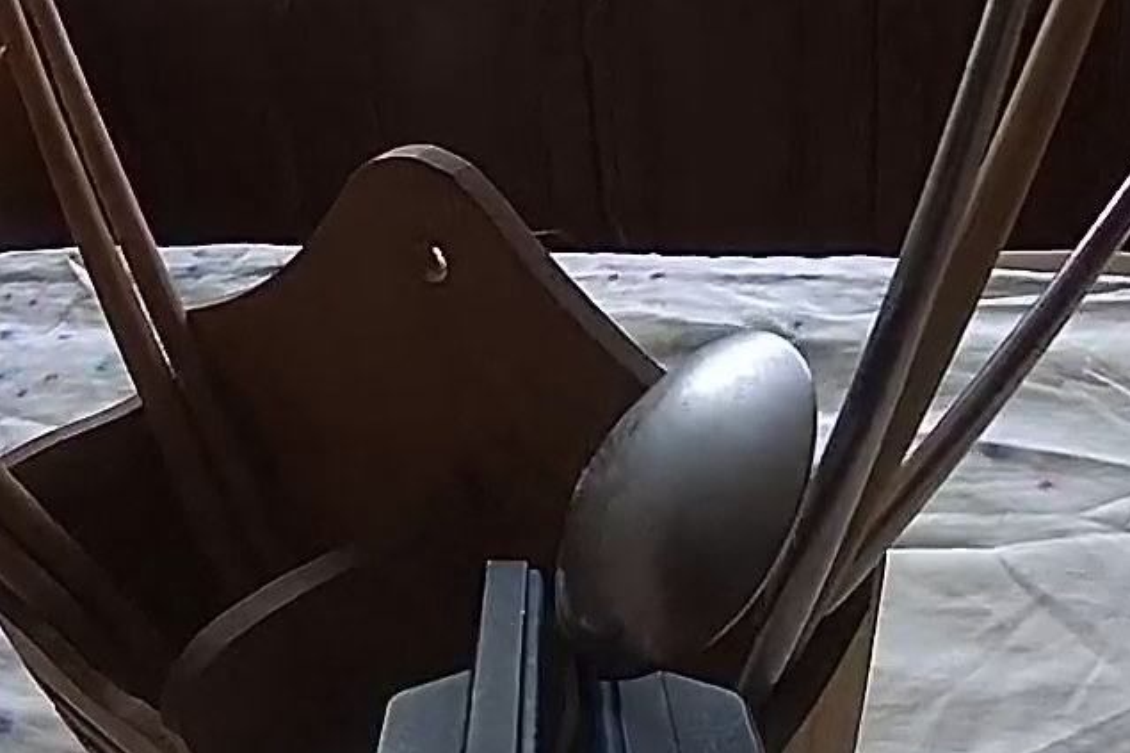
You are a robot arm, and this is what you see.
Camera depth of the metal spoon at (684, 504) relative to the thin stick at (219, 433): closer.
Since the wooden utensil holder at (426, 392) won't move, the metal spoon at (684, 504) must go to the left in the image to meet it.
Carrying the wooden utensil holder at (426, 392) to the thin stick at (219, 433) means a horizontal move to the left in the frame.
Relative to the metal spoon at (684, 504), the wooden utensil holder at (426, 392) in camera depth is farther.
